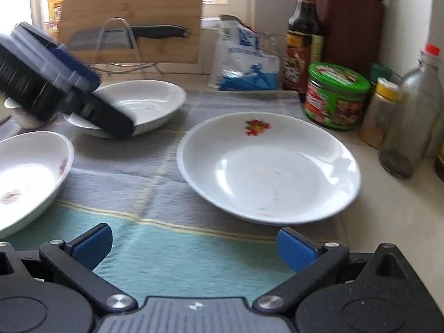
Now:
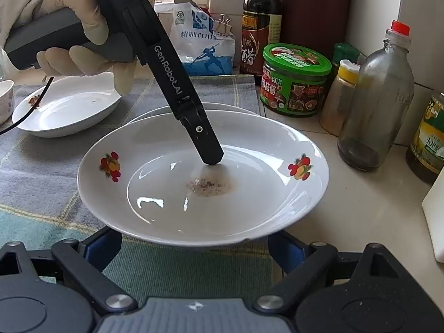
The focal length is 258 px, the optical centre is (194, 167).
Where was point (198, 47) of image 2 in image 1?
[245, 63]
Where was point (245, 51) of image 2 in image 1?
[289, 69]
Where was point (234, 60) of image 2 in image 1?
[279, 77]
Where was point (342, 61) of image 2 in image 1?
[380, 79]
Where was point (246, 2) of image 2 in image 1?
[292, 22]
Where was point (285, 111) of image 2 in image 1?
[330, 125]
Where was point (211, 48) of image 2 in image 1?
[258, 65]
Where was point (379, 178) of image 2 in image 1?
[415, 184]
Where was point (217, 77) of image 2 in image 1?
[264, 92]
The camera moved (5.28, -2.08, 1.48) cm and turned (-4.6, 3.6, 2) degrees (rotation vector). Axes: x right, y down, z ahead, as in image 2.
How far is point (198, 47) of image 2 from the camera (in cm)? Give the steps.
Same point in image 1: (245, 63)
Lens distortion: too large to triangulate
Estimated depth ≈ 40.9 cm
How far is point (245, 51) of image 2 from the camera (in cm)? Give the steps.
Same point in image 1: (289, 69)
Lens distortion: too large to triangulate
Estimated depth ≈ 39.8 cm
